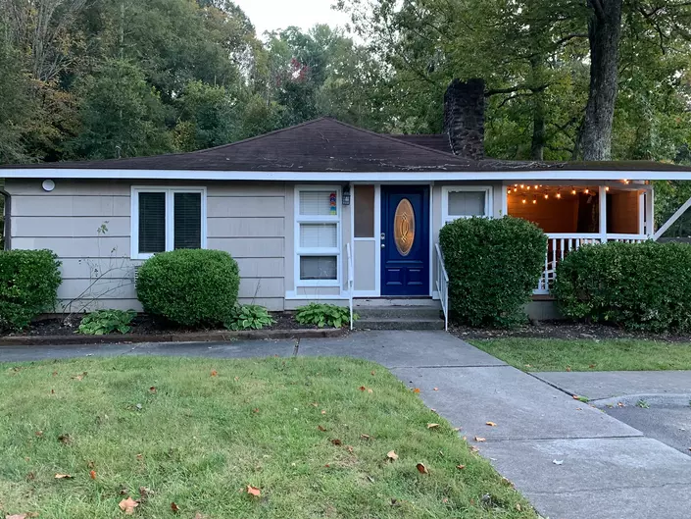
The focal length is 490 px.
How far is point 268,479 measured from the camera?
2.65 m

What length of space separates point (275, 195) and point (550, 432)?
19.6ft

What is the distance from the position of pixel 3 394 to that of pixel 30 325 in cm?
413

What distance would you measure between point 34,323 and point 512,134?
18928 millimetres

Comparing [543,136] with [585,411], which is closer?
[585,411]

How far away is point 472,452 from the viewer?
10.3 ft

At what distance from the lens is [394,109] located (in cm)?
2364

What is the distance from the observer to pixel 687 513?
98.8 inches

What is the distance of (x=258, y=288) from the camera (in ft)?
27.4

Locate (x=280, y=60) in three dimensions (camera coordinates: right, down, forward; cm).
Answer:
(-514, -1580, 3868)

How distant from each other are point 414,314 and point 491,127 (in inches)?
603

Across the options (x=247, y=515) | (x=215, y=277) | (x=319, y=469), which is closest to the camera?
(x=247, y=515)

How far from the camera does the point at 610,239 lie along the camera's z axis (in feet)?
28.9

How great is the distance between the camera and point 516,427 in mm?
3706

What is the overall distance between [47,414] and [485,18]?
14.9 m

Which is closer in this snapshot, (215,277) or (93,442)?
(93,442)

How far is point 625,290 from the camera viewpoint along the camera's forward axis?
7676mm

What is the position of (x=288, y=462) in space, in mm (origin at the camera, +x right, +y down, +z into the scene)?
(-336, 1198, 2875)

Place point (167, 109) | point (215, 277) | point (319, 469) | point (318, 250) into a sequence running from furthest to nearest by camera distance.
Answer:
point (167, 109), point (318, 250), point (215, 277), point (319, 469)

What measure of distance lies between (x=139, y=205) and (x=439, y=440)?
6768 mm

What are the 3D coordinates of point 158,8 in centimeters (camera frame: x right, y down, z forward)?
(-1083, -1451, 2816)

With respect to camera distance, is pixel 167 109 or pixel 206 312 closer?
pixel 206 312

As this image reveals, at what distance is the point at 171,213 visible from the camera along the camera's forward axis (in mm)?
8263
